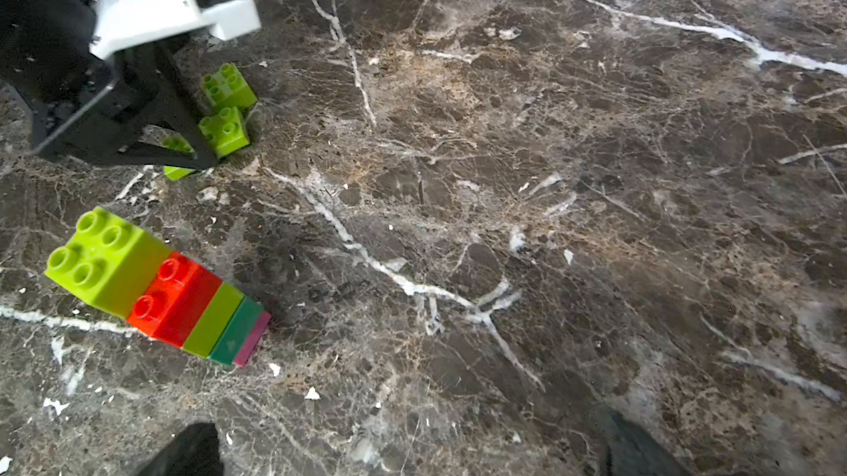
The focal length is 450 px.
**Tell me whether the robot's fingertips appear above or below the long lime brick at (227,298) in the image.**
Below

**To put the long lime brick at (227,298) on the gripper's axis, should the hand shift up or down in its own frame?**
Down

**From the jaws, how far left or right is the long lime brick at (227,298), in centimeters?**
Left: 8.9 cm

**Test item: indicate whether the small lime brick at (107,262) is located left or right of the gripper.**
Left

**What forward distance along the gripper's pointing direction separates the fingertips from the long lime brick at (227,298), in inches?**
~4.3 in

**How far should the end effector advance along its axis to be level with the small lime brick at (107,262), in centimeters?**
~8.3 cm

